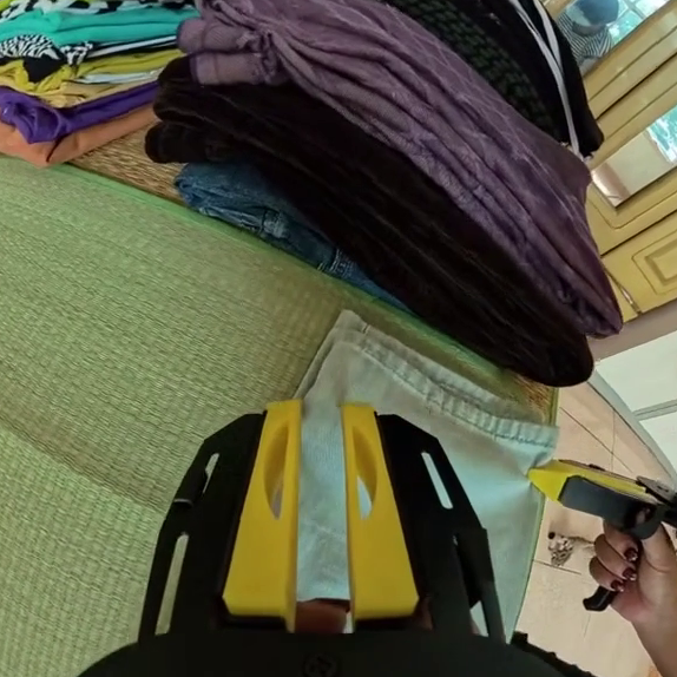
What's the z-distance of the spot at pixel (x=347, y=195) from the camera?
Depth: 25.8 cm.
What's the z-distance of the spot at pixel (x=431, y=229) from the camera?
Depth: 26.7 cm.
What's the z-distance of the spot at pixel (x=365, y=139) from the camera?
Depth: 23.8 cm.
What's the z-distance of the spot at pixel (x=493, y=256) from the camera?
Depth: 27.6 cm.
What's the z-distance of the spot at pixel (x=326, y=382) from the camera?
Depth: 28.5 cm.
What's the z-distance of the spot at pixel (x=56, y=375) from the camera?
Depth: 21.5 cm.
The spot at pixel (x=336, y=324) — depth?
Depth: 31.8 cm.
